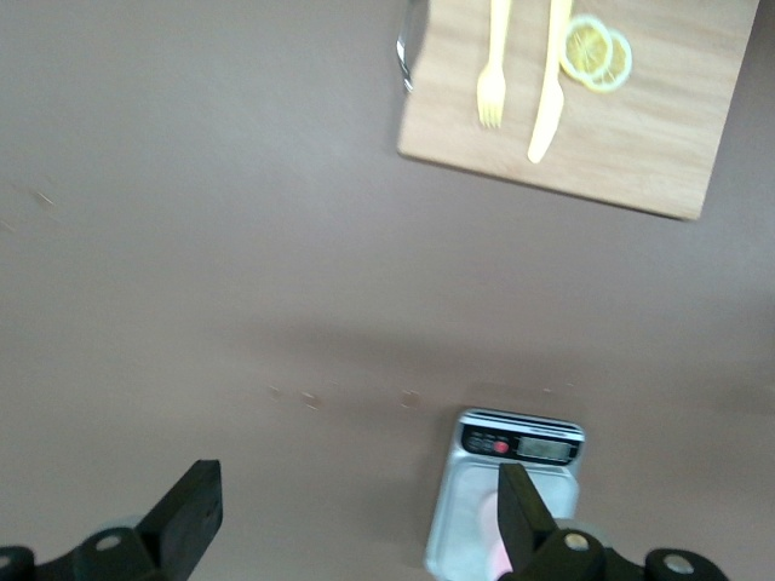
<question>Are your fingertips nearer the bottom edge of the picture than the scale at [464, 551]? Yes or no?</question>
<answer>No.</answer>
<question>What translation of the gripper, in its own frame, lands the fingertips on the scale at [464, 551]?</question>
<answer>Right 9.1 centimetres / down 25.4 centimetres / forward 33.6 centimetres.</answer>
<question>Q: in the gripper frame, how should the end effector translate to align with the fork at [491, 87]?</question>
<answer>Right 10.7 centimetres / up 23.9 centimetres.</answer>
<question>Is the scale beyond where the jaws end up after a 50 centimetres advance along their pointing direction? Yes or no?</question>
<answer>No.</answer>
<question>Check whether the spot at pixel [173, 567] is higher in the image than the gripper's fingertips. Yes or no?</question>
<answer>No.</answer>
